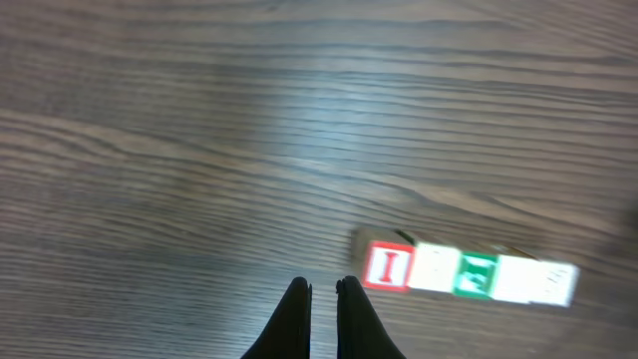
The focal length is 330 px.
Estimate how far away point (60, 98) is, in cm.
18.3
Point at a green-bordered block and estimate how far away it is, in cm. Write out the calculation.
Position in the image: (479, 264)
Endpoints: (471, 296), (480, 253)
Apparent size = sqrt((480 - 471)^2 + (296 - 253)^2) = 44 px
Real size ≈ 2.9 cm
Depth = focal length * real size / apparent size = 330 * 2.9 / 44 = 21.8 cm
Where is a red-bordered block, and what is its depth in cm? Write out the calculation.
Position in the image: (391, 255)
Endpoints: (386, 290), (391, 243)
Apparent size = sqrt((391 - 386)^2 + (290 - 243)^2) = 47 px
Real size ≈ 3.0 cm
Depth = focal length * real size / apparent size = 330 * 3.0 / 47 = 21.1 cm
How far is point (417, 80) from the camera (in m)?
0.217
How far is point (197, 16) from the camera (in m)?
0.189
